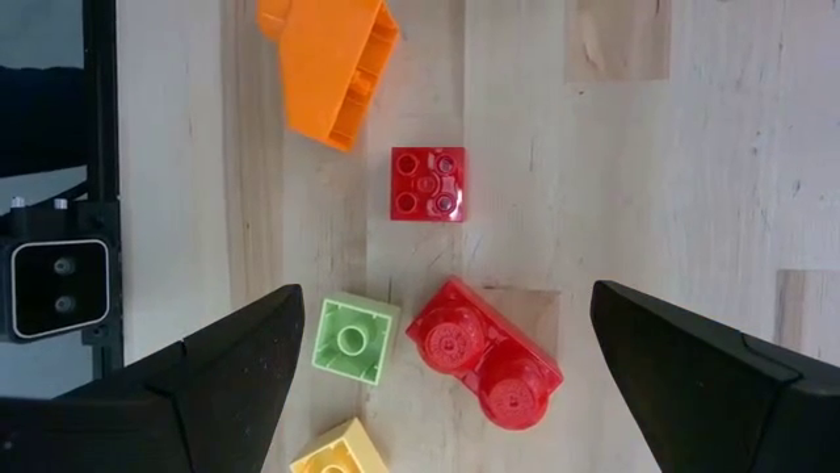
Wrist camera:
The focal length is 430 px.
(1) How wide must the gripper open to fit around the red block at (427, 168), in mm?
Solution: 31 millimetres
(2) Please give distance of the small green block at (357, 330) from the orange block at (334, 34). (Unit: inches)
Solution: 4.9 inches
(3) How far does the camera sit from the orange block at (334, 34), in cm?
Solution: 17.3 centimetres
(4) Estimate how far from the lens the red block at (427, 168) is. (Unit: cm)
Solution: 18.0 centimetres
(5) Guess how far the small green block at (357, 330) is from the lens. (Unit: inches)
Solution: 7.5 inches
